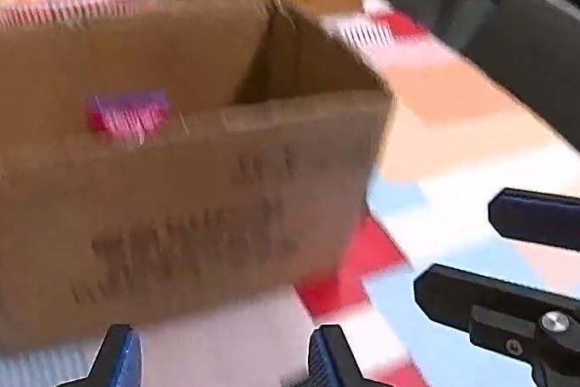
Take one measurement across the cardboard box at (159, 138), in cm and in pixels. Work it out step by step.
Physical size ~ 19.7 cm
Edges: (138, 13), (190, 310)
Apparent size = sqrt((190 - 138)**2 + (310 - 13)**2) = 302 px
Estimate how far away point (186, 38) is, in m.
0.354
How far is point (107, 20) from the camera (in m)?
0.325
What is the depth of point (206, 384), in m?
0.301
